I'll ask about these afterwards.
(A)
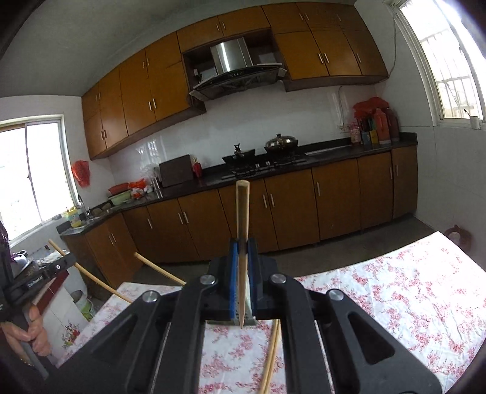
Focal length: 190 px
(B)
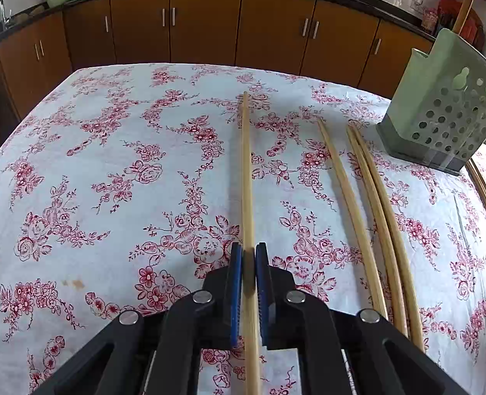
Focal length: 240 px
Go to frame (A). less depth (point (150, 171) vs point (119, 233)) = Point (119, 233)
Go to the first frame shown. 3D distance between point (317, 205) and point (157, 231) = 1.5 meters
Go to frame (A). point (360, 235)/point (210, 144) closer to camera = Point (360, 235)
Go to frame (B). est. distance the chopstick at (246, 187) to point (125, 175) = 0.1 meters
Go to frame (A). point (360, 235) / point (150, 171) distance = 2.4 meters
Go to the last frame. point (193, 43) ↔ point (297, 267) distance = 1.4 meters
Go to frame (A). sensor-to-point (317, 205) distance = 1.4 meters
